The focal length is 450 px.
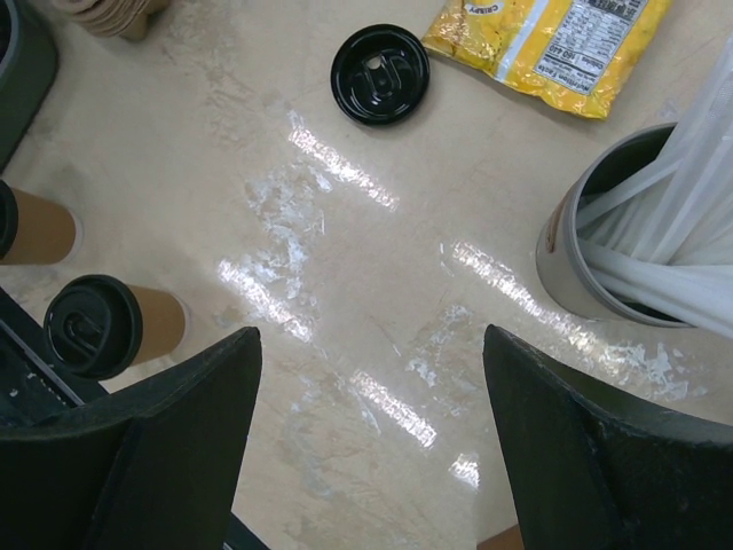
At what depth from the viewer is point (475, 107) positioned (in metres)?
0.402

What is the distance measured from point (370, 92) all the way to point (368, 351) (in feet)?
0.779

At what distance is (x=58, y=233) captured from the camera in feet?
1.477

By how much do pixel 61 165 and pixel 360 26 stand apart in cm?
36.5

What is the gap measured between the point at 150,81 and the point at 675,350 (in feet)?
1.859

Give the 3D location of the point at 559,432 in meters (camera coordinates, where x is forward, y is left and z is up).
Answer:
(0.087, -0.036, -0.029)

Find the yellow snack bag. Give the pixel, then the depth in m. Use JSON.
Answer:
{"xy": [550, 46], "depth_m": 0.365}

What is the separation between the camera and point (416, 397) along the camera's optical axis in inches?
15.77

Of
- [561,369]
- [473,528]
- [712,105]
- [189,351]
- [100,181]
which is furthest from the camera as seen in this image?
[100,181]

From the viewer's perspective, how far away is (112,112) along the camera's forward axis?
1.607ft

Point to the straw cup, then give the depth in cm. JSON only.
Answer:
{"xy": [564, 260], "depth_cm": 26.4}

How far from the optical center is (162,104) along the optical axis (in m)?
0.476

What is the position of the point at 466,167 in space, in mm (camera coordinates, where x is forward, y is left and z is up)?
(401, -81, 102)

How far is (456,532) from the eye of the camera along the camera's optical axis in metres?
0.387

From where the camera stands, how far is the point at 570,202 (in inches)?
9.38

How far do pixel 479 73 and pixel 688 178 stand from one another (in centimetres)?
25.1

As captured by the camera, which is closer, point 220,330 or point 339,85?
point 339,85

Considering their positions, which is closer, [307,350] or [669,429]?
[669,429]

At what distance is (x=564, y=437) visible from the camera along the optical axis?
8.6cm
